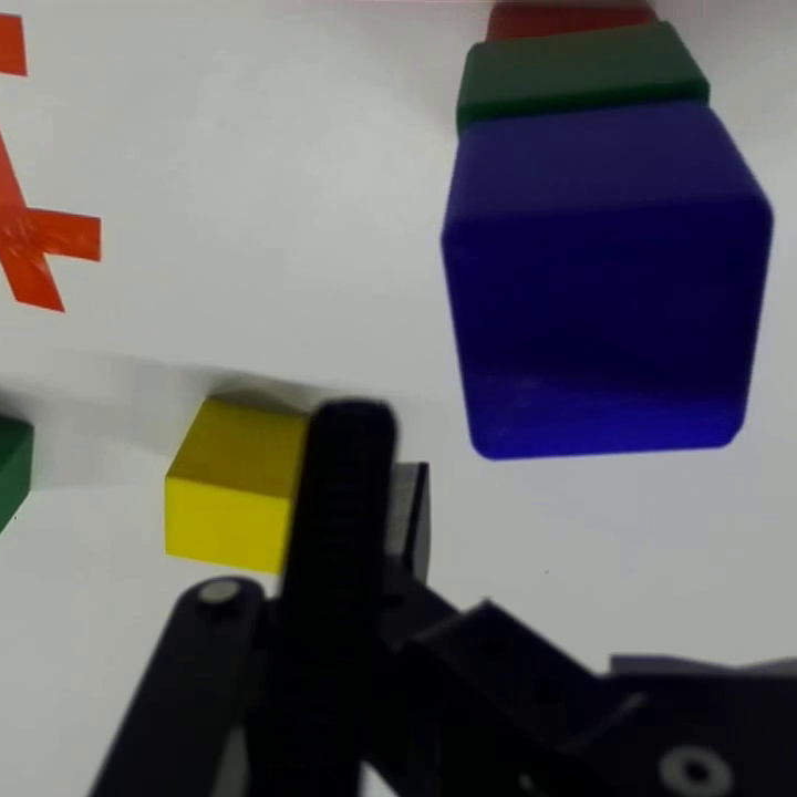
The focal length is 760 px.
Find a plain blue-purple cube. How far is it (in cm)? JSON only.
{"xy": [607, 236], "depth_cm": 11.3}
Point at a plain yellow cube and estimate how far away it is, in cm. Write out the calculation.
Position in the image: (233, 477)
Edge pixels: (217, 562), (245, 406)
Apparent size = sqrt((245 - 217)**2 + (562 - 406)**2) = 158 px
Physical size ~ 6.7 cm
Depth = focal length * physical size / apparent size = 760 * 6.7 / 158 = 32.2 cm
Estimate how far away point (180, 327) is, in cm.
30.8
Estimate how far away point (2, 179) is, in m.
0.270
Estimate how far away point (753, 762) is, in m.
0.074
